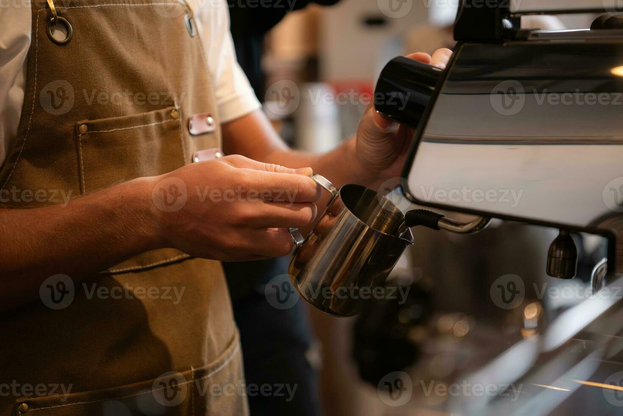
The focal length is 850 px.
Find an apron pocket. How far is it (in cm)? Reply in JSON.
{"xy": [129, 147], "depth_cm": 75.8}
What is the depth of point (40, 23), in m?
0.705
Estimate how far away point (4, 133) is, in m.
0.700
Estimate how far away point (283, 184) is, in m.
0.666
